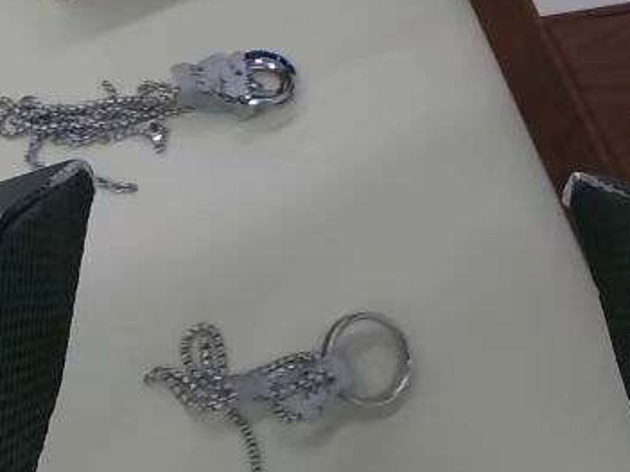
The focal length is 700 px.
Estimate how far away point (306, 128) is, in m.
0.20
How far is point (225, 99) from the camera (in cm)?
20.3
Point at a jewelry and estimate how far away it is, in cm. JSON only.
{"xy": [223, 81], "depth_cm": 20.3}
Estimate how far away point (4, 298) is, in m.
0.07
